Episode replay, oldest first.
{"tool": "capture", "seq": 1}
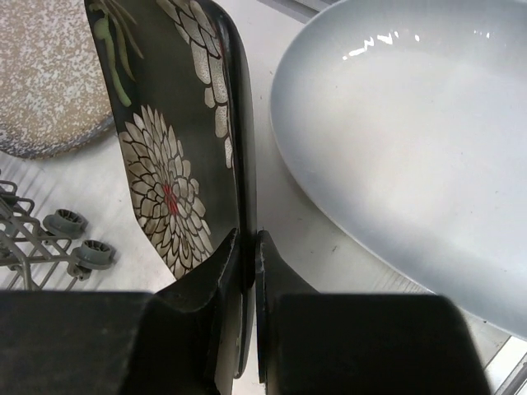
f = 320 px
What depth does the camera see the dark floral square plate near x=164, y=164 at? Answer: 206 mm
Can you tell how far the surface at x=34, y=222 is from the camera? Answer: 284 mm
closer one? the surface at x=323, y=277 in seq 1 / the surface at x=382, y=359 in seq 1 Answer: the surface at x=382, y=359 in seq 1
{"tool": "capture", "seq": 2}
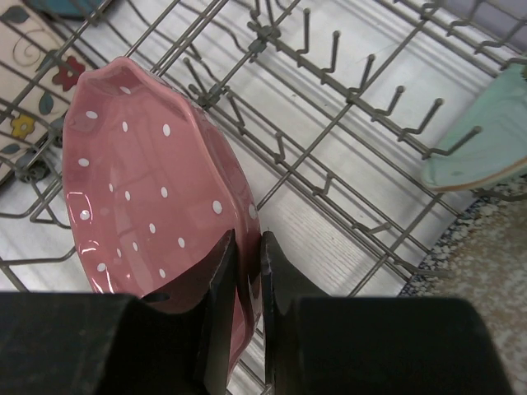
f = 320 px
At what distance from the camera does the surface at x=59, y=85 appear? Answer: 366 mm
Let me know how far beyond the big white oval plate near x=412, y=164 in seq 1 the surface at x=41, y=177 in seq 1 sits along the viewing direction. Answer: 108 mm
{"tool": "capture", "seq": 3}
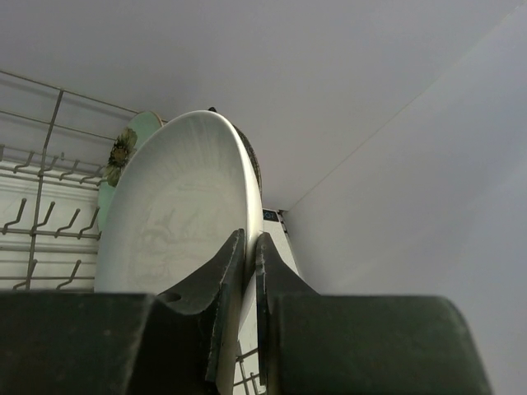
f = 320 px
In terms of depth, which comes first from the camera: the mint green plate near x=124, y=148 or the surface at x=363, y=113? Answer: the mint green plate near x=124, y=148
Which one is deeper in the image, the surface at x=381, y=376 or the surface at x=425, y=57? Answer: the surface at x=425, y=57
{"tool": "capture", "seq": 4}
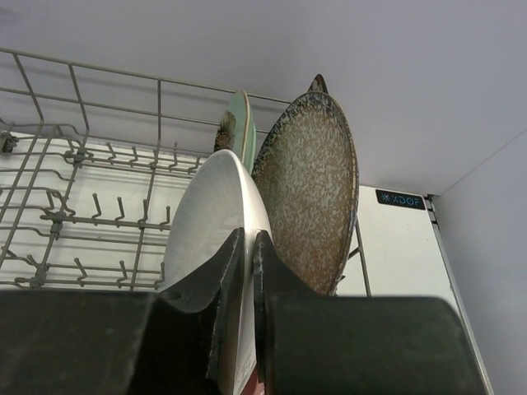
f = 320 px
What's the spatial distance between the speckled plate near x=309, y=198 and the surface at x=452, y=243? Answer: 474 mm
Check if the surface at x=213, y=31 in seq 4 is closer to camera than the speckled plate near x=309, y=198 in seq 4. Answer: nope
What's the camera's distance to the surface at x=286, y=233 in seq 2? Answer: 312 mm
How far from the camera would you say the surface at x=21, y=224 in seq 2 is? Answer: 358 mm
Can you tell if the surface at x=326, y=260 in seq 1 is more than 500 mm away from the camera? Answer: nope
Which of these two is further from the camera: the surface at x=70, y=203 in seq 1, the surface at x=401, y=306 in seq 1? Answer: the surface at x=70, y=203 in seq 1
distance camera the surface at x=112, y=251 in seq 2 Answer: 229 mm
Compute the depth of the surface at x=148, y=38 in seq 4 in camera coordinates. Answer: 383 mm
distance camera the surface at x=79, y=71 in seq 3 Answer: 432 mm
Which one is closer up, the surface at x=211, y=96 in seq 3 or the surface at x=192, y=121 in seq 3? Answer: the surface at x=192, y=121 in seq 3
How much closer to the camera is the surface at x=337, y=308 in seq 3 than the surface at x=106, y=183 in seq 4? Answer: 447 mm
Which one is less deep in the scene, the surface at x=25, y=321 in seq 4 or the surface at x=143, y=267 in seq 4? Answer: the surface at x=25, y=321 in seq 4
